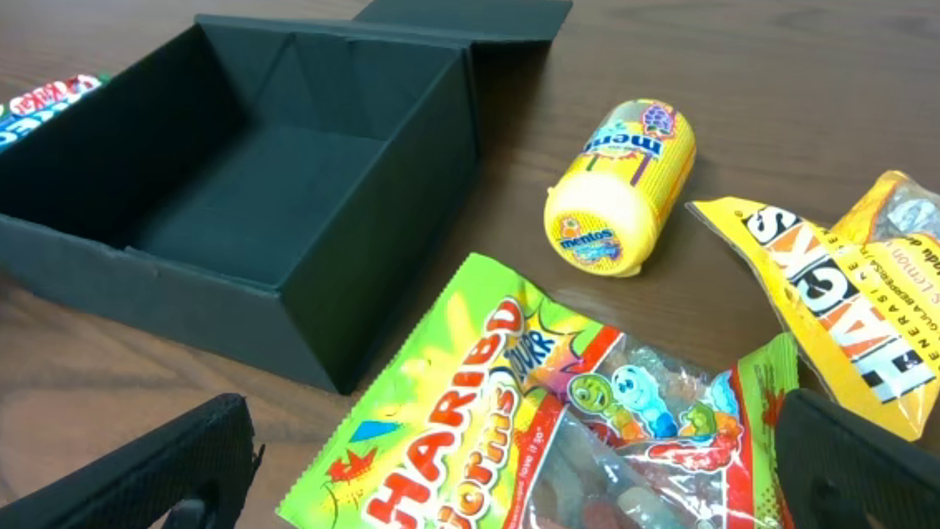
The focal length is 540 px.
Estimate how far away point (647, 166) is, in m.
0.26
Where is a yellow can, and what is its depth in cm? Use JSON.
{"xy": [615, 193], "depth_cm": 25.0}
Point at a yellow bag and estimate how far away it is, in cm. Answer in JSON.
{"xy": [902, 289], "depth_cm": 19.9}
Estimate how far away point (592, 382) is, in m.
0.23
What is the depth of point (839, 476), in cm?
7.8
